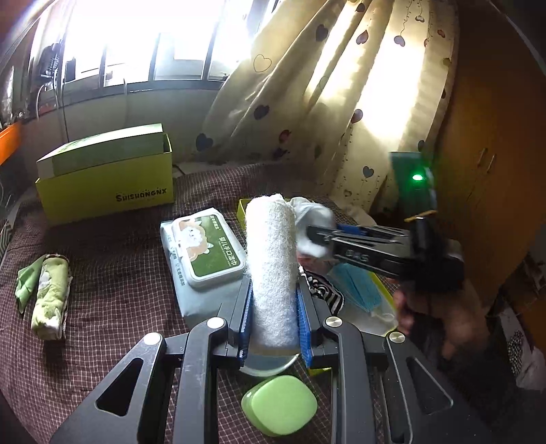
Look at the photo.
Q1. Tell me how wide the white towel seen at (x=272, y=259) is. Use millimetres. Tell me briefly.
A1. Somewhere near 26 millimetres.

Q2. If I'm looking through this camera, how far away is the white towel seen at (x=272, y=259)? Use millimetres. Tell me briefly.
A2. Around 115 millimetres.

